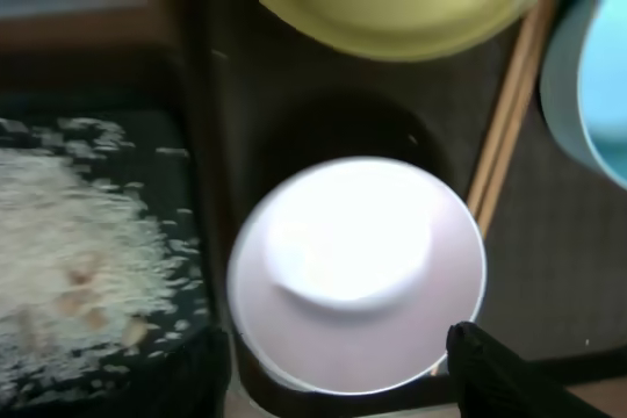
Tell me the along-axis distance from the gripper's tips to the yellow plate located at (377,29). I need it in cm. approximately 14.1 cm
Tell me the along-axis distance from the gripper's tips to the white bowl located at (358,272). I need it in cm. approximately 11.3 cm
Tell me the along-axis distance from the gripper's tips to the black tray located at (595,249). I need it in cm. approximately 13.4 cm
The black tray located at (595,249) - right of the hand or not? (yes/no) yes
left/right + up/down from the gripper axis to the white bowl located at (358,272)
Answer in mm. right by 14 mm, down by 59 mm
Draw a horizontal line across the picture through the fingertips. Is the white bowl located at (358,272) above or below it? above
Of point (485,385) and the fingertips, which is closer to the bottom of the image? point (485,385)
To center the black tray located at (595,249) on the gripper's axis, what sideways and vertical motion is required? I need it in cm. right by 16.7 cm, down by 5.6 cm
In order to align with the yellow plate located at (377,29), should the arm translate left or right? right
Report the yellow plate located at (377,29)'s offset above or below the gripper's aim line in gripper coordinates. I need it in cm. up by 7.0 cm
